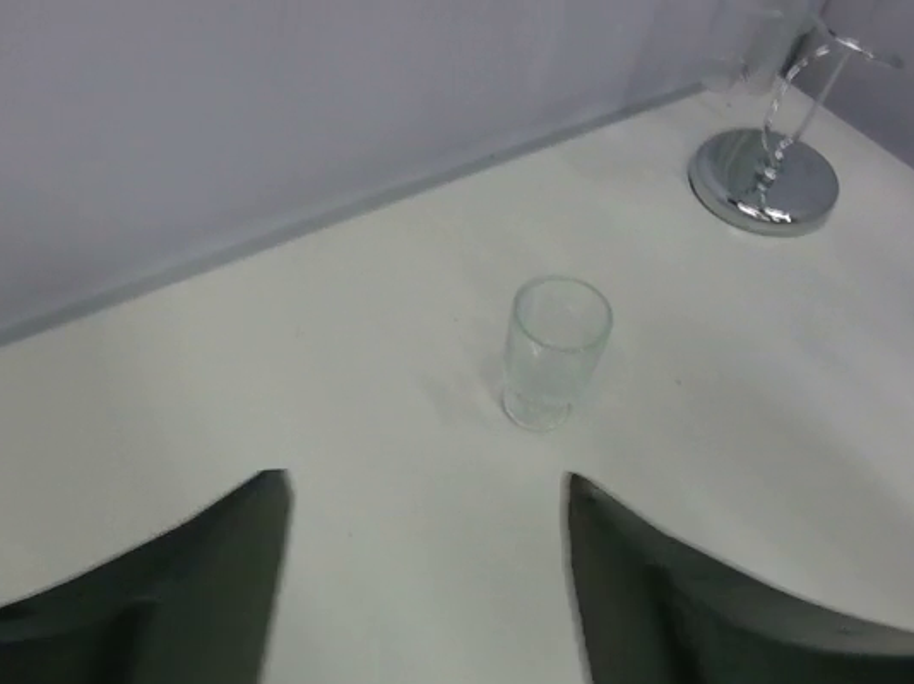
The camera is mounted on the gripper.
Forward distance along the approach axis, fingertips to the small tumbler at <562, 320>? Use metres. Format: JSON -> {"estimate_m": 0.288}
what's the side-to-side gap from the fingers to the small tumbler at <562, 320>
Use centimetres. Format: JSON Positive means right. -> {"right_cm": 10.4}
